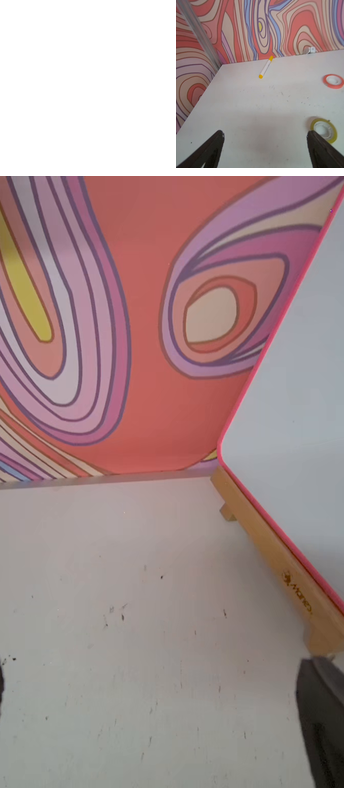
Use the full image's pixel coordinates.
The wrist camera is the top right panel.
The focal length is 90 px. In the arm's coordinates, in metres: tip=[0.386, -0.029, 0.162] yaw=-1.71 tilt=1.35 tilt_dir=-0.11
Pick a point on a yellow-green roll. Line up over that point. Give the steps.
Yellow-green roll: at (323, 129)
Spot straight below the gripper: (275, 167)
Offset right in the image: about 0.112 m
Offset up in the image: about 0.057 m
Image right, in the arm's axes = (cos(yaw), sin(yaw)) = (cos(-1.71), sin(-1.71)) = (-0.139, -0.990)
Image up, in the arm's axes = (-sin(yaw), cos(yaw)) = (0.990, -0.139)
Move = offset right * image right + offset up * image up = 0.112 * (-0.139, -0.990) + 0.057 * (0.990, -0.139) = (0.041, -0.119) m
New position = tip + move = (0.386, -0.029) + (0.041, -0.119) = (0.427, -0.148) m
Distance to move = sqrt(0.041^2 + (-0.119)^2) = 0.126 m
Lined up before moving (within 0.02 m)? 0.126 >= 0.02, so no
